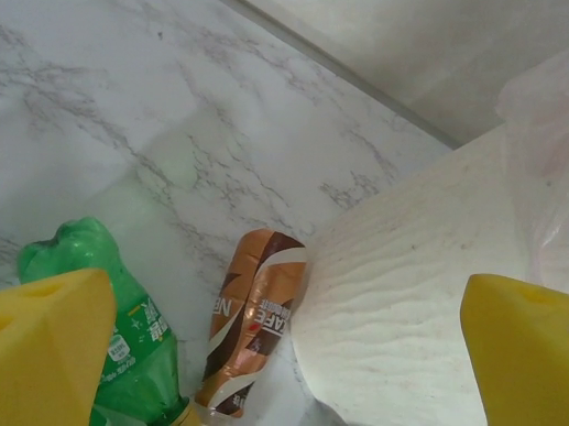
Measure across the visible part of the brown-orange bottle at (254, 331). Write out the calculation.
True size ≈ 5.4 cm
Edges: (212, 315), (279, 341)
Apparent size = sqrt((279 - 212)^2 + (341 - 315)^2) = 72 px
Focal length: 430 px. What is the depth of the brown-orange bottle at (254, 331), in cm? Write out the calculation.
Distance from the camera = focal length * true size / apparent size = 430 * 5.4 / 72 = 32.2 cm
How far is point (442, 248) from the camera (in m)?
0.251
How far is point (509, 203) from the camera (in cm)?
22.1
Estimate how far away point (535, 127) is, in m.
0.229
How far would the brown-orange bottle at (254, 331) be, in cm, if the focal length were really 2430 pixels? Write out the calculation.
Distance from the camera = focal length * true size / apparent size = 2430 * 5.4 / 72 = 182.2 cm
